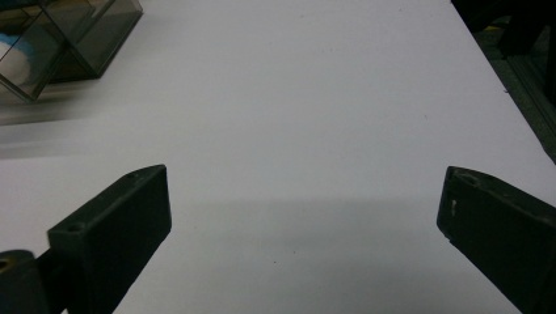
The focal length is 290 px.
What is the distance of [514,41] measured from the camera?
1.138 metres

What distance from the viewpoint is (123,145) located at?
0.700 feet

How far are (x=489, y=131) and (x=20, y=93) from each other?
1.034ft

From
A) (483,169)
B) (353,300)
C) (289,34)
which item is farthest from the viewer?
(289,34)

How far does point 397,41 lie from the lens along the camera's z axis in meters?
0.233

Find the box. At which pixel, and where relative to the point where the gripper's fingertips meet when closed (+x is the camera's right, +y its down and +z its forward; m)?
(62,39), offset (-0.193, -0.107, 0.130)

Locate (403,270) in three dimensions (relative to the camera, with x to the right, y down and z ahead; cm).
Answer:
(5.8, 5.2, 13.0)

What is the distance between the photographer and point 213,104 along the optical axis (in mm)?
225

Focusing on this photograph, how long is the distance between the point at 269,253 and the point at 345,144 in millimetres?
81

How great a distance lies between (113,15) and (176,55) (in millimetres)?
93

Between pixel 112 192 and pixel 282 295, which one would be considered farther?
pixel 282 295

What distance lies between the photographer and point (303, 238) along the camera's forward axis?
5.79 inches

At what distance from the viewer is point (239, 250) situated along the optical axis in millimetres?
149

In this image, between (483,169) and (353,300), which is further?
(483,169)

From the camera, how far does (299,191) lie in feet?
0.538

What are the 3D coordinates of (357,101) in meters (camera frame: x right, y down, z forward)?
(0.056, -0.039, 0.200)

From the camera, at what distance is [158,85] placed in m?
0.253

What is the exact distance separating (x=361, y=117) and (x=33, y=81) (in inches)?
9.63
